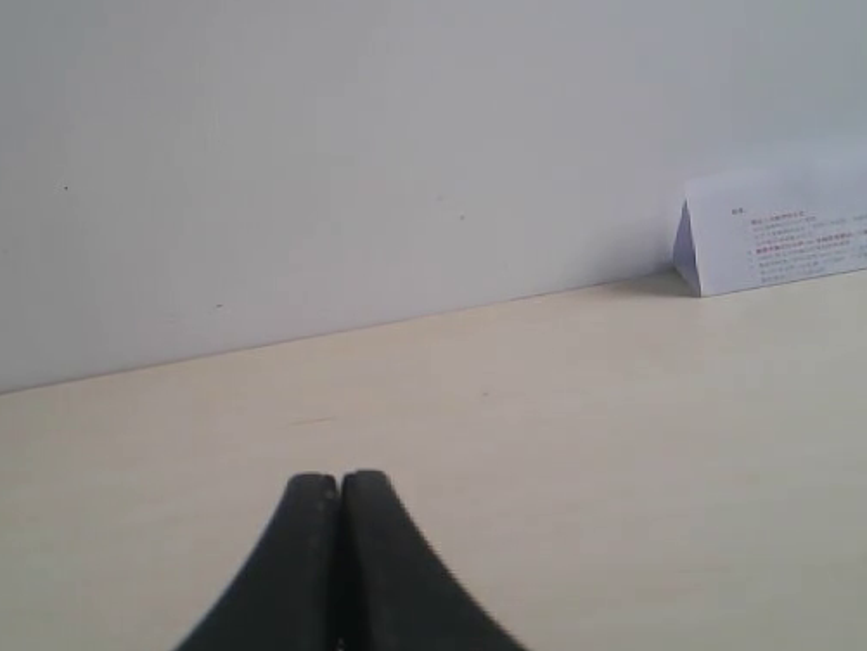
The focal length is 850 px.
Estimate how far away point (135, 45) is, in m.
0.616
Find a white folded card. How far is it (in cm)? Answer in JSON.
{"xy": [791, 229], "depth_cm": 64.5}
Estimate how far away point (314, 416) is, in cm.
56.8
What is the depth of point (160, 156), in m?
0.645
